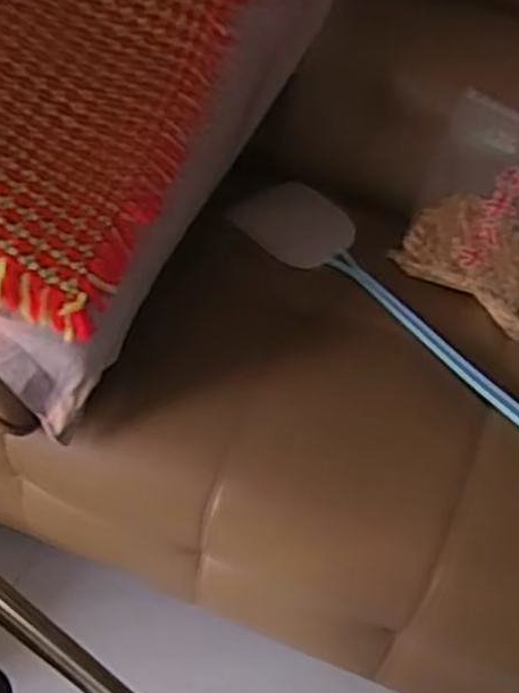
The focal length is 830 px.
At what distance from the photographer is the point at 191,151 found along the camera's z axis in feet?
3.673

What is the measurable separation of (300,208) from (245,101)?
0.610ft

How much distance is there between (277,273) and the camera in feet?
3.775

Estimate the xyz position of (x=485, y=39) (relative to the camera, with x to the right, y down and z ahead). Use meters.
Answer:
(0.310, -0.415, 1.227)

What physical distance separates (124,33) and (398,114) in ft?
1.324

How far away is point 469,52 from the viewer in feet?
4.089

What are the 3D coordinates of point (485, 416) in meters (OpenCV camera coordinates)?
(0.281, 0.089, 1.041)

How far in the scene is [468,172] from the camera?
1.239 meters

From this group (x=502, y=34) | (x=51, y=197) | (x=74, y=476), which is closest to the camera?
(x=51, y=197)

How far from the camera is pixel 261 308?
1117 millimetres

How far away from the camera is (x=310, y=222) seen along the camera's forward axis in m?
1.243

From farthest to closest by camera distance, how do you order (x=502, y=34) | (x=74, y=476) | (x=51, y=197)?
(x=502, y=34)
(x=74, y=476)
(x=51, y=197)

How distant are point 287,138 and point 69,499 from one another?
2.171 ft

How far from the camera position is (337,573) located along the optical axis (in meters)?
1.069

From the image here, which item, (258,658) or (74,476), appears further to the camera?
(258,658)

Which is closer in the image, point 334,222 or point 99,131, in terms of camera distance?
point 99,131

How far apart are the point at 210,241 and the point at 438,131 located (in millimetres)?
367

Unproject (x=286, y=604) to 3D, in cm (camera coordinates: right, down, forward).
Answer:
(3.8, 35.4, 110.3)

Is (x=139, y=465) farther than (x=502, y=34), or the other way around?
(x=502, y=34)

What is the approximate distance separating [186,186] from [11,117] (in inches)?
8.82

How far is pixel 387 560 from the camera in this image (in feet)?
3.436

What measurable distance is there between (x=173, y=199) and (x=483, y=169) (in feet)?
1.503

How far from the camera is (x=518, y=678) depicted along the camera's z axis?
0.999 m
